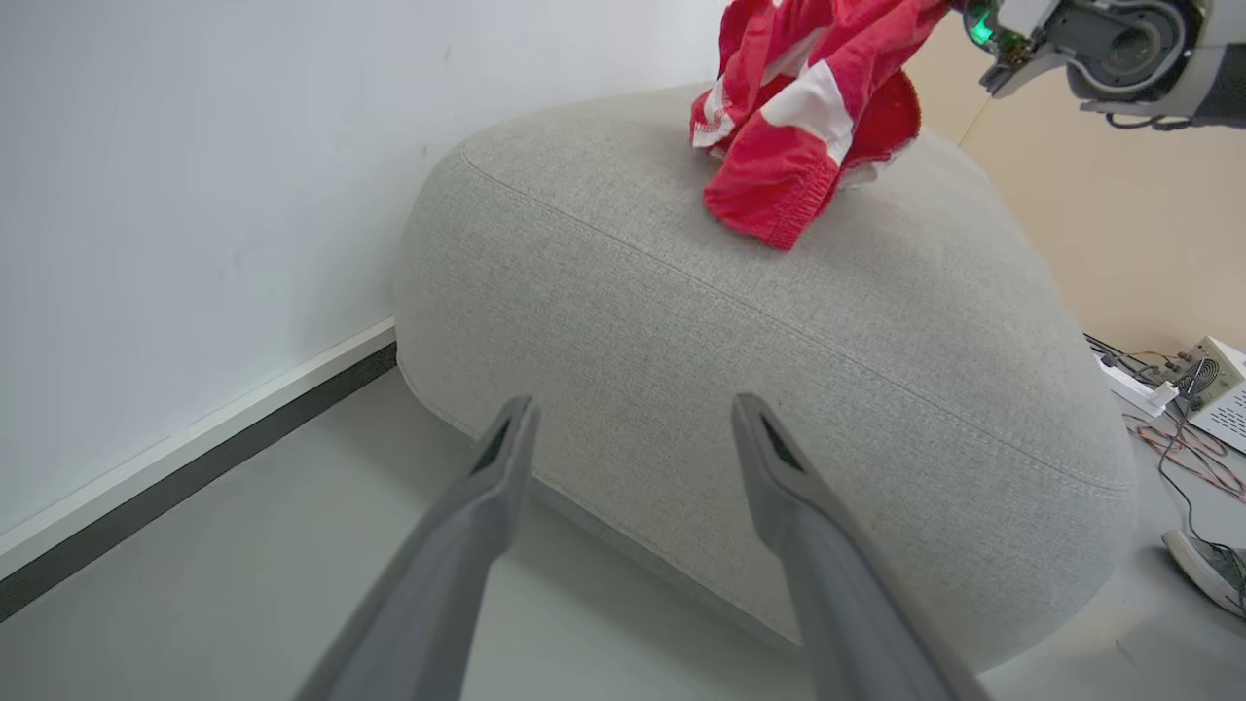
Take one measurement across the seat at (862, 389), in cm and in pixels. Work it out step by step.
Physical size ≈ 52.3 cm
Edges: (396, 287), (1130, 448)
Size in the image = √((1130 − 396)² + (448 − 287)²) = 751 px
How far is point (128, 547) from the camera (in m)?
0.366
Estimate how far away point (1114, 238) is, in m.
1.193
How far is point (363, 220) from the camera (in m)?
0.454
